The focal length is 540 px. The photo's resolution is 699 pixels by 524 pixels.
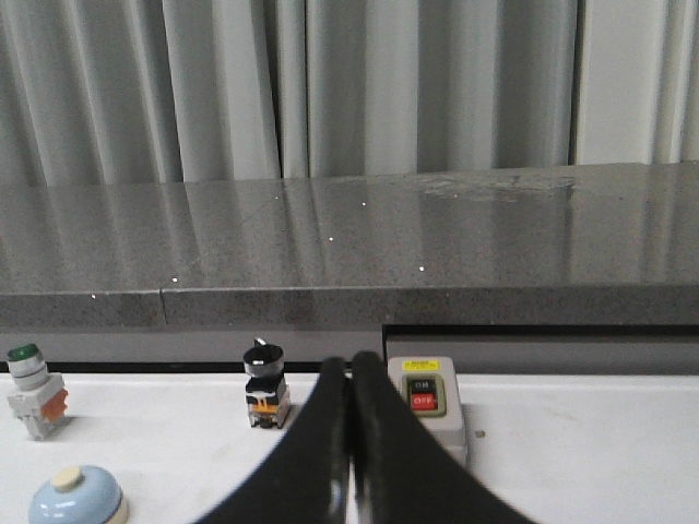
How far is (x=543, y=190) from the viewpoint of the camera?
86.6cm

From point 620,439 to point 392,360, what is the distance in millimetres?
190

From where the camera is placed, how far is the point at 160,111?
1145 mm

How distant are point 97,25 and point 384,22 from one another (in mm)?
590

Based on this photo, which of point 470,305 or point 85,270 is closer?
point 470,305

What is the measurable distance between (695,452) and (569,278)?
0.549 feet

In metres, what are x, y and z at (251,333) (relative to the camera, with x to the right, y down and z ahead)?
(-0.098, 0.087, 0.558)

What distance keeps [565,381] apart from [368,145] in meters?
0.76

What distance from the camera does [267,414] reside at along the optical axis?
47.1cm

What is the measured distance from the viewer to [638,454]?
41.2 cm

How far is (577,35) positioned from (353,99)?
0.44 meters

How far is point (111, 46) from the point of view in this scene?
1.14m

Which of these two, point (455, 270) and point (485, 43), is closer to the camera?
point (455, 270)

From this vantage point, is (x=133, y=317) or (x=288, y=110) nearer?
(x=133, y=317)

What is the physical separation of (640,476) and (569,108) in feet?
2.73

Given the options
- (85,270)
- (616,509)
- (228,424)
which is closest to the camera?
(616,509)

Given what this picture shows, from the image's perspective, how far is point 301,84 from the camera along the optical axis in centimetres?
108.1

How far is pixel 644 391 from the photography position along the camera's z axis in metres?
0.49

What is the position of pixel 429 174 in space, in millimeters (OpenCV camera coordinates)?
(169, -152, 1084)

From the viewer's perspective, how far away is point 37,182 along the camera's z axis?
4.187ft

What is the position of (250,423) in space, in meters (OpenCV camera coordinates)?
(-0.085, 0.156, 0.483)

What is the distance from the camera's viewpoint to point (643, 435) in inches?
17.08

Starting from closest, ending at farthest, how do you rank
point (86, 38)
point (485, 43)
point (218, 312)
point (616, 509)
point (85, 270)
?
point (616, 509)
point (218, 312)
point (85, 270)
point (485, 43)
point (86, 38)
